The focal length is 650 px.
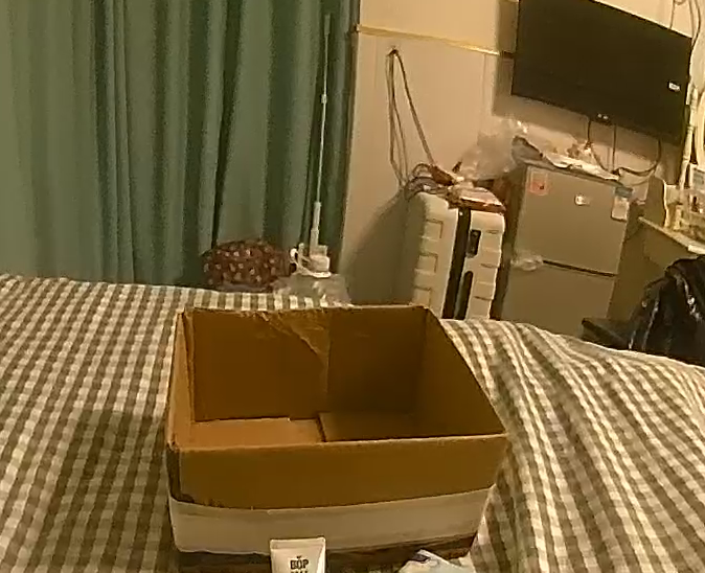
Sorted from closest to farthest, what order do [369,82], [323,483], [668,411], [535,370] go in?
[323,483], [668,411], [535,370], [369,82]

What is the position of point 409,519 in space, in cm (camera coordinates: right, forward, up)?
(4.4, 42.0, -15.3)

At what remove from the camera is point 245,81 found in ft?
8.010

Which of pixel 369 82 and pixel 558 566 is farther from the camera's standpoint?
pixel 369 82

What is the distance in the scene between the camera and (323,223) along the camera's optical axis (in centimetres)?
257.6

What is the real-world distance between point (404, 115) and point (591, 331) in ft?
3.515

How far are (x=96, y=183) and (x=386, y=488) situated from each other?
2344mm

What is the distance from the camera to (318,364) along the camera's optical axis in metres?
0.574

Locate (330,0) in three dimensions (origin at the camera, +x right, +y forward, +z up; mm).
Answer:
(-13, 2358, 1108)

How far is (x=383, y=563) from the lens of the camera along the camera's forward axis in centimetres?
43.5

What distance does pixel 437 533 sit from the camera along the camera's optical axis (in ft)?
1.420

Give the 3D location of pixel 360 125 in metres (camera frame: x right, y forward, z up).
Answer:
(0.056, 2.433, 0.608)

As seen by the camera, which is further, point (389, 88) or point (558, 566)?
point (389, 88)

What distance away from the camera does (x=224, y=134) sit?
2.533 m

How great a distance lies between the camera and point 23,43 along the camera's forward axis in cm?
161.2

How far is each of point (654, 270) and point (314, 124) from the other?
4.607 ft

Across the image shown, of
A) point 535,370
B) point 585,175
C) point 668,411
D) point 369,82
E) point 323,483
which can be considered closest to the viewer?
point 323,483

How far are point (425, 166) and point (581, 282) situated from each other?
2.275 ft

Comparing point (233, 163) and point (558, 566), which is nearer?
point (558, 566)

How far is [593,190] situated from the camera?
2.087 metres

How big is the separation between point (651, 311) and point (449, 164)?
115.2cm

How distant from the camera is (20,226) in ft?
5.202

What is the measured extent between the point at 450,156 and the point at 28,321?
198.1 centimetres
